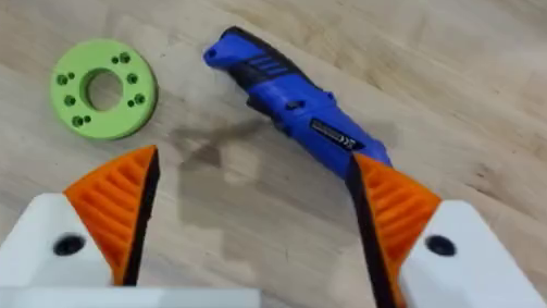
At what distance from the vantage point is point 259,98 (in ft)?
0.991

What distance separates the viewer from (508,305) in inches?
3.38

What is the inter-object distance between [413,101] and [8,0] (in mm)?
345

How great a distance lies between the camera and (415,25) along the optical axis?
34.6cm

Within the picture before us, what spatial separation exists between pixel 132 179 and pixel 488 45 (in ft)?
1.145

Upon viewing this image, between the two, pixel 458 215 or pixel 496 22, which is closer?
pixel 458 215

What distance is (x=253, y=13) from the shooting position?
32.4 cm

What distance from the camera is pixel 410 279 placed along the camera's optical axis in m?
0.093

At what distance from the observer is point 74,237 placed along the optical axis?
0.090 m

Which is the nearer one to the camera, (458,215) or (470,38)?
(458,215)

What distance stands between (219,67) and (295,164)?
11.2cm

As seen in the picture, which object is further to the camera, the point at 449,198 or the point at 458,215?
the point at 449,198

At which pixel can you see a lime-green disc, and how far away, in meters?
[104,90], 0.318 meters

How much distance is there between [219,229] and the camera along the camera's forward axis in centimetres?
35.6

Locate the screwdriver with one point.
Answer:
(293, 108)

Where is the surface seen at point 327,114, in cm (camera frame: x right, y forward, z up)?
(4.1, 30.3, 3.0)

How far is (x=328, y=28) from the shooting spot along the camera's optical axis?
336 millimetres

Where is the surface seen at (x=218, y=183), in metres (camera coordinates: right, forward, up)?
(-0.049, 0.349, -0.026)

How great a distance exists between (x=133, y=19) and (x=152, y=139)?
0.100 metres
